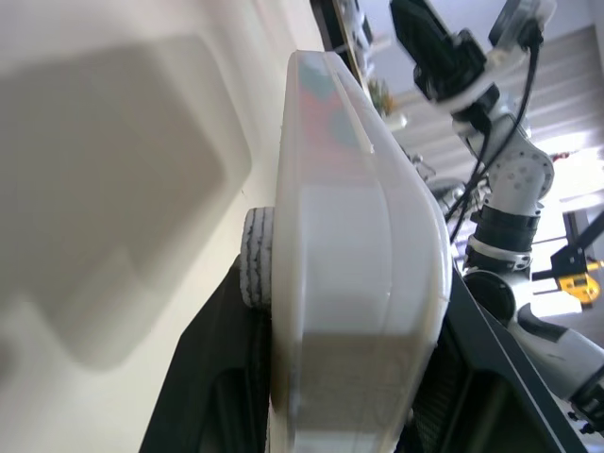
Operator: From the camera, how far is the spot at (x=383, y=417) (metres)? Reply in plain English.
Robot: The spot at (x=383, y=417) lies at roughly 0.07 metres from the camera.
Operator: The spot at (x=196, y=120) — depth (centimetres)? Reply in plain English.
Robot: The spot at (x=196, y=120) has a depth from the camera of 20 centimetres.
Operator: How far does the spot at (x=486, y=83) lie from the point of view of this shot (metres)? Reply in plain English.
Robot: The spot at (x=486, y=83) is at a depth of 0.32 metres.
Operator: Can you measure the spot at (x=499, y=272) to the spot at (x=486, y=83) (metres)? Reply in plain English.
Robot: The real-world distance between the spot at (x=499, y=272) and the spot at (x=486, y=83) is approximately 0.18 metres.
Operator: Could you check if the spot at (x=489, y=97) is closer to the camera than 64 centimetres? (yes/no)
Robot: yes
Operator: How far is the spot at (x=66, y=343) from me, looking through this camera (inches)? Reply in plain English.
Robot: From the viewpoint of this photo, the spot at (x=66, y=343) is 4 inches away.
